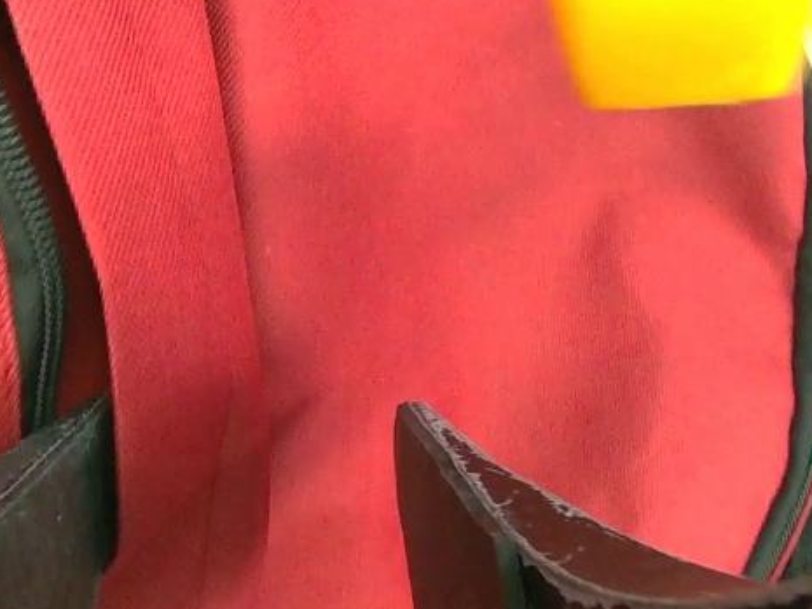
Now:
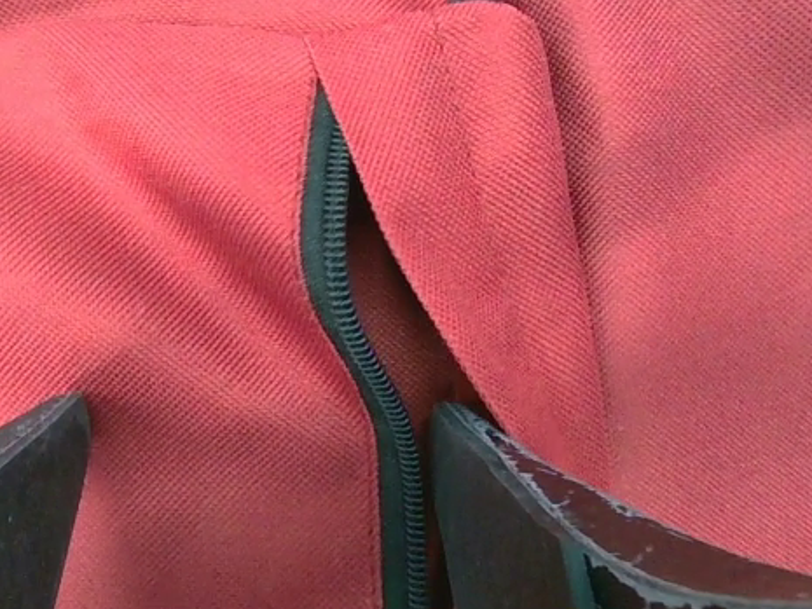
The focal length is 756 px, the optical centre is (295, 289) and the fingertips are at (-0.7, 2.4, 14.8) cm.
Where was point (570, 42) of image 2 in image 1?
out of view
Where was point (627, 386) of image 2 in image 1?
[263, 177]
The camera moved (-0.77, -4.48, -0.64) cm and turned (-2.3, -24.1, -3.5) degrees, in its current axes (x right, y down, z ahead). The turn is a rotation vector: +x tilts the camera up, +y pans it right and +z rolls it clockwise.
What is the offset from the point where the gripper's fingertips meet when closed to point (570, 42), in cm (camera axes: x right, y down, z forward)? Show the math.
Same point in image 1: out of view, so can't triangulate
Depth by eye ≈ 15.1 cm
Right of the camera = (x - centre x) · depth / focal length = (570 - 295) · 15.1 / 756 = 5.5 cm
Down from the camera = (y - centre y) · depth / focal length = (42 - 289) · 15.1 / 756 = -4.9 cm
From the fingertips = (right, down, depth) - fingertips = (5.5, -4.9, 15.1) - (-0.7, 2.4, 14.8) = (6.2, -7.3, 0.3) cm
Would the fingertips close on that exact spot? no
